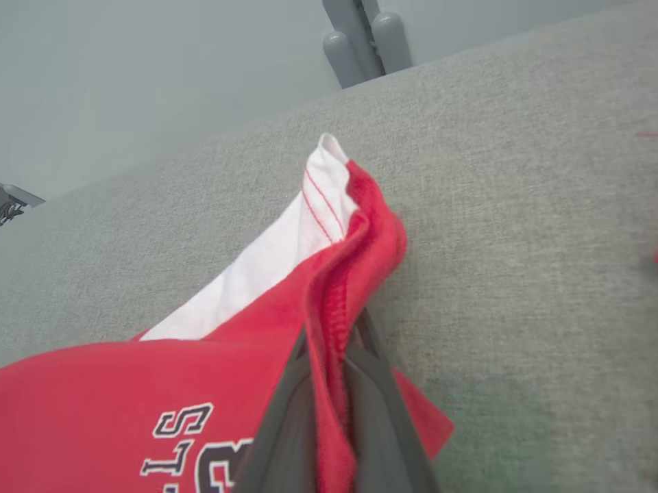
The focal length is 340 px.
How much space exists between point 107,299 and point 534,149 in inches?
10.34

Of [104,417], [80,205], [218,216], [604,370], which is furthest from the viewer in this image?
[80,205]

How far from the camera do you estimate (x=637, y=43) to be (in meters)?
0.155

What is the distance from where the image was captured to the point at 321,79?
56.2 centimetres

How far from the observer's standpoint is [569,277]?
0.371 ft

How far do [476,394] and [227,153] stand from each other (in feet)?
0.752

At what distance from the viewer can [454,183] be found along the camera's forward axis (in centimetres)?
15.3

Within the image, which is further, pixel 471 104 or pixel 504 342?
pixel 471 104

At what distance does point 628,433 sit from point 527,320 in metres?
0.040

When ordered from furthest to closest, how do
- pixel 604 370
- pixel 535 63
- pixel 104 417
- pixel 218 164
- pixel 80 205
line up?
pixel 80 205 > pixel 218 164 > pixel 535 63 > pixel 104 417 > pixel 604 370

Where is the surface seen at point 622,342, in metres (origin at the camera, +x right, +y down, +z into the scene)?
(0.089, 0.029, 0.098)

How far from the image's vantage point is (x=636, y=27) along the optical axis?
0.162 metres

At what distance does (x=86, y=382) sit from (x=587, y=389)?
179 mm

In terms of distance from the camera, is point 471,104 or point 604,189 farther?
point 471,104

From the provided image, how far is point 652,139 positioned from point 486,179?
0.060 meters

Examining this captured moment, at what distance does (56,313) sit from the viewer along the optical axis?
249 mm

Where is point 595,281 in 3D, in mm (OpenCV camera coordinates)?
(88, 12, 109)

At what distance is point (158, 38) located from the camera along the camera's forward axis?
1.702 feet

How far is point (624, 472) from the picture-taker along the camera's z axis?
0.083m

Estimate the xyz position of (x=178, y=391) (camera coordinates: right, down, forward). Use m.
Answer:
(-0.051, 0.049, 0.111)

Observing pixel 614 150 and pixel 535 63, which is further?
pixel 535 63

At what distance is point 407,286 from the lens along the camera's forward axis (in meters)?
0.136

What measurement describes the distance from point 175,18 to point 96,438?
556mm
